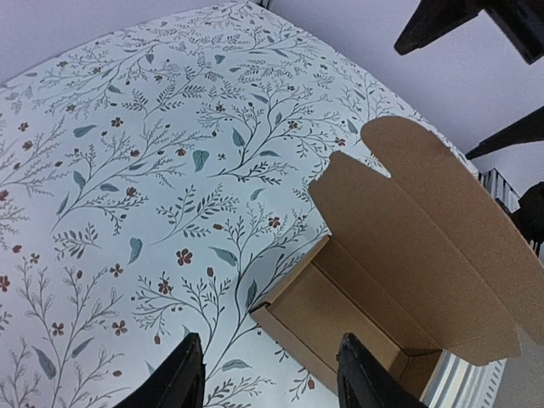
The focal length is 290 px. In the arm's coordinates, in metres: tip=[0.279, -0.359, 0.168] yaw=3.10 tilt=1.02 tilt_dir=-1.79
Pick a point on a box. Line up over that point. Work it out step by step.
Box: at (423, 269)
Spot straight below the gripper: (217, 355)
Error right in the image ≈ 0.147 m
Error up in the image ≈ 0.059 m
Image right, in the arm's axes = (cos(yaw), sin(yaw)) = (cos(3.10), sin(3.10)) = (-0.999, 0.042)
Image up, in the arm's axes = (-sin(yaw), cos(yaw)) = (-0.042, -0.999)
Move = error right × image right + error up × image up = 0.147 × (-0.999, 0.042) + 0.059 × (-0.042, -0.999) = (-0.149, -0.053) m
Goal = tip + move = (0.279, -0.359) + (-0.149, -0.053) = (0.130, -0.412) m
Length of the move = √((-0.149)² + (-0.053)²) = 0.158 m
Lined up before the move (within 0.02 m)? 0.158 ≥ 0.02, so no
